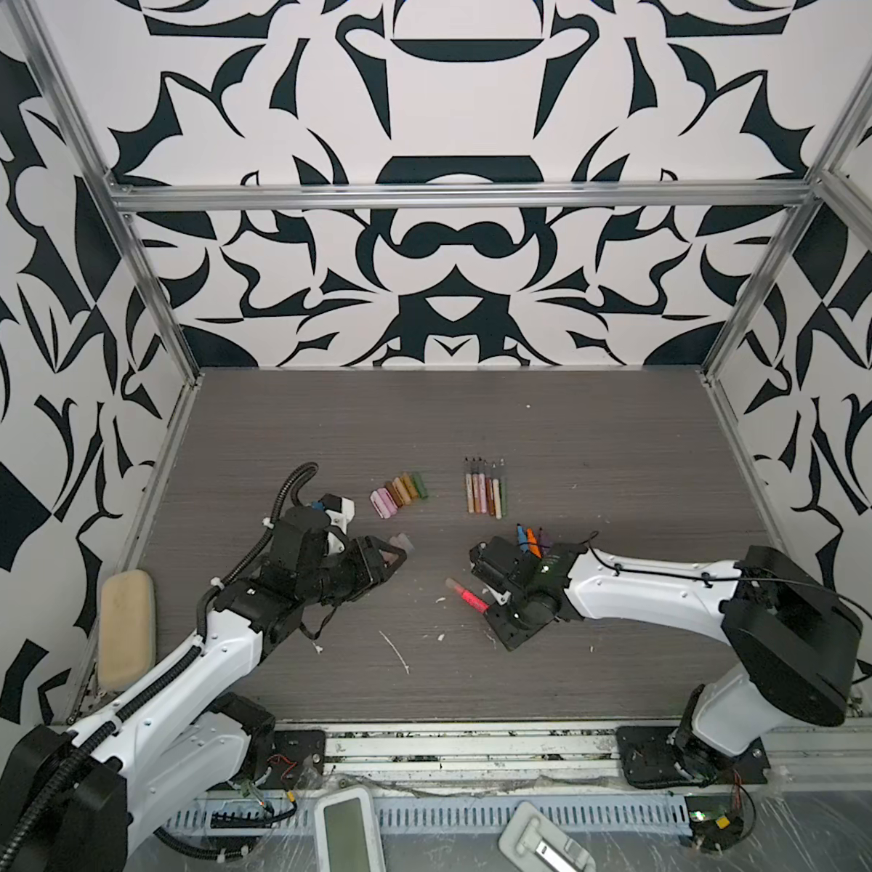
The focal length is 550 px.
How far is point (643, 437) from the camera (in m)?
1.124
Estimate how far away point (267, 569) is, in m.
0.646
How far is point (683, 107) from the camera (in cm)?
85.5
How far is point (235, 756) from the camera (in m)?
0.620
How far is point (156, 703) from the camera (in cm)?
47.1
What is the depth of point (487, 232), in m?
1.019
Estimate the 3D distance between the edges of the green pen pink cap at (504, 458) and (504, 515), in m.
0.116
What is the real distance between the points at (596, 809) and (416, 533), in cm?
46.7
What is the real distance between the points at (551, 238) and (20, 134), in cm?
85.0
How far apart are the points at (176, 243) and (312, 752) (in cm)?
89.1
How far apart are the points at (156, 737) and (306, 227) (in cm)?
83.0
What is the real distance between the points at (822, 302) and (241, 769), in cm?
112.0
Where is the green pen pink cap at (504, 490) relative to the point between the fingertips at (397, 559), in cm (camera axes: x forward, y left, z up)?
20.2, -18.8, 7.9
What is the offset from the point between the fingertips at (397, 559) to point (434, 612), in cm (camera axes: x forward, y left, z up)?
6.8, -5.7, -10.2
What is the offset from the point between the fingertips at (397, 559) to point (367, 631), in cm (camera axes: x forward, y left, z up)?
4.9, 5.0, -12.6
